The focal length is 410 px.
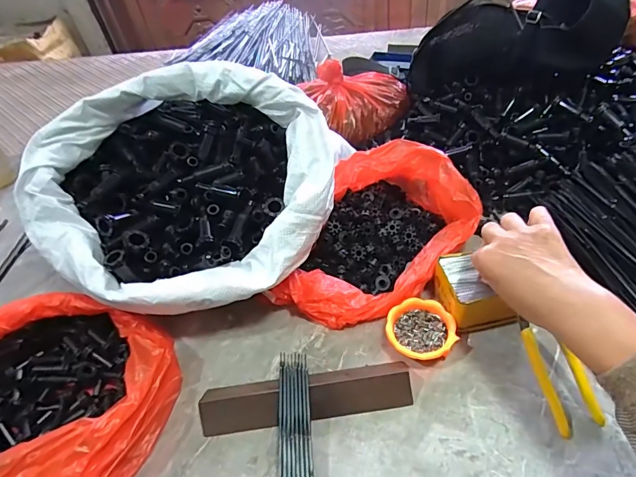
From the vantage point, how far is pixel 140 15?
6.895 feet

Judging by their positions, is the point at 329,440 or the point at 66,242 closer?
the point at 329,440

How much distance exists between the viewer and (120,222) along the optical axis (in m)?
0.49

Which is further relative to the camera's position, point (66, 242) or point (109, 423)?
point (66, 242)

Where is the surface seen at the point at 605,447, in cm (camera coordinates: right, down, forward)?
(27.6, 20.1, 36.7)

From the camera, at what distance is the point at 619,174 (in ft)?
1.71

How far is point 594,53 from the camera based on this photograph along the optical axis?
0.60 m

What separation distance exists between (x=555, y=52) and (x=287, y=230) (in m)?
0.50

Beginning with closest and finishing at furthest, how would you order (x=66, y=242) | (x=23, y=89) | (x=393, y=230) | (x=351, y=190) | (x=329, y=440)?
(x=329, y=440)
(x=66, y=242)
(x=393, y=230)
(x=351, y=190)
(x=23, y=89)

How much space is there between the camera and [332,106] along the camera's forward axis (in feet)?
2.43

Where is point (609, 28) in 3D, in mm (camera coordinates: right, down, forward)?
(447, -322, 586)

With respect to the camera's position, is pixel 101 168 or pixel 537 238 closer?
pixel 537 238

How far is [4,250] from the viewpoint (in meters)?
0.68

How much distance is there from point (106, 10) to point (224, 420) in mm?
2249

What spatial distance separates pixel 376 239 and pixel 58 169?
395 millimetres

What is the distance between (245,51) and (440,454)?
2.959 feet

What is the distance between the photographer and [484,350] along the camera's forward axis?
45.1 cm

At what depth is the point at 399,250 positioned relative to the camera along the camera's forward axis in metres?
0.53

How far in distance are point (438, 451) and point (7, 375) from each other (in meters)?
0.47

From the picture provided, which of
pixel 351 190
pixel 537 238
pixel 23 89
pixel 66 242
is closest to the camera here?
pixel 537 238

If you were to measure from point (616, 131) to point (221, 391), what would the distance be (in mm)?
647

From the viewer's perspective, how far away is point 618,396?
27.6 centimetres

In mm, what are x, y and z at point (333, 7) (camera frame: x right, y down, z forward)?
(84, -1181, 2075)
